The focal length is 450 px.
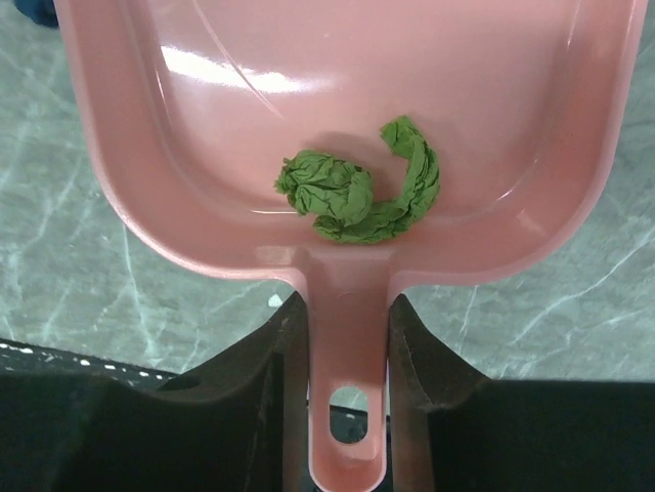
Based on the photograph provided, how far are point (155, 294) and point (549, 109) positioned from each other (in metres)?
0.240

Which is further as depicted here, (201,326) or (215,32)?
(201,326)

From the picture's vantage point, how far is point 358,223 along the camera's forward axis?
5.44 inches

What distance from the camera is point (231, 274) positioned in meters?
0.129

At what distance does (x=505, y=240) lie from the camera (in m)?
0.129

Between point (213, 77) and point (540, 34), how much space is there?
9.6 cm

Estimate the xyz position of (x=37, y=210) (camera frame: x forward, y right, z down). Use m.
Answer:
(0.264, -0.163, -0.020)

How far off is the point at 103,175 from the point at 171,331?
7.37 inches

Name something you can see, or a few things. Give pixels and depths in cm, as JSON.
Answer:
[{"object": "green wad", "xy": [360, 189], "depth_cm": 13.0}, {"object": "pink dustpan", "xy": [356, 83], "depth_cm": 13.3}]

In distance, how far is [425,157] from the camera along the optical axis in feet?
0.436

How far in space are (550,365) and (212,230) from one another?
24.0cm

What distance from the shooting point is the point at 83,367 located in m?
0.311

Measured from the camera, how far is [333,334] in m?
0.137

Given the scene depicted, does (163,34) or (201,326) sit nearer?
(163,34)

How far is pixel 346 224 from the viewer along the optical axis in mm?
133

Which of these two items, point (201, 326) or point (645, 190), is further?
point (201, 326)

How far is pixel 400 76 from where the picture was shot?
13.0 centimetres

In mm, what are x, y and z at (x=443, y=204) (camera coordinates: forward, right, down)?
(143, 38, -14)
